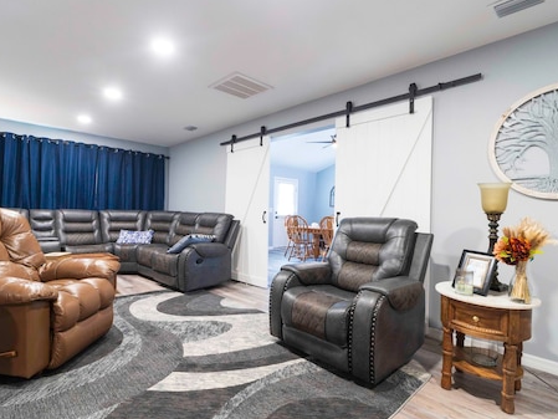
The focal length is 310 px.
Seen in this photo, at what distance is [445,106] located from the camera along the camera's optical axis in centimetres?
266

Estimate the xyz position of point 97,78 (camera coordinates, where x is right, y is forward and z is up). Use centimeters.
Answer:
(-185, 305, 132)

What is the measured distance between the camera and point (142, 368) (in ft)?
6.37

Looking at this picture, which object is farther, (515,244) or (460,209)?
(460,209)

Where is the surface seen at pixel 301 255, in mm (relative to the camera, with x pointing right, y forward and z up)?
(463, 6662, -994)

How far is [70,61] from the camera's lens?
268 cm

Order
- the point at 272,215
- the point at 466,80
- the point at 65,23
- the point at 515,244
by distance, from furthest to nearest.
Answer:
the point at 272,215
the point at 466,80
the point at 65,23
the point at 515,244

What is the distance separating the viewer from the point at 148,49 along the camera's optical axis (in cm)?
248

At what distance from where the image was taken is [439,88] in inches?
105

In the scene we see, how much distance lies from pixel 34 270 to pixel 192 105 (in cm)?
247

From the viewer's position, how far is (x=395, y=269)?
88.8 inches

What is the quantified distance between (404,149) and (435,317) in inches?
58.8

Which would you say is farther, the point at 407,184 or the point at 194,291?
the point at 194,291

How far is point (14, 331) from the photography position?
166 centimetres

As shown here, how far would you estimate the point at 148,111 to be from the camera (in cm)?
409

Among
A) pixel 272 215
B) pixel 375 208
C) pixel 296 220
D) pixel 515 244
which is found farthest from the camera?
pixel 272 215

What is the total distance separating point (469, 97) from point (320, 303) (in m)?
2.03

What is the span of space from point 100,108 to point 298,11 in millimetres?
3174

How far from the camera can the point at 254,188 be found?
433 cm

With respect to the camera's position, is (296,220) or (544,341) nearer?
(544,341)

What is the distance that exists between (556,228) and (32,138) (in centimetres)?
643

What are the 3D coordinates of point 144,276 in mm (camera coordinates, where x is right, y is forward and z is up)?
(-2023, 4517, -1005)

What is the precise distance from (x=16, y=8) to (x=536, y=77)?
11.7 feet
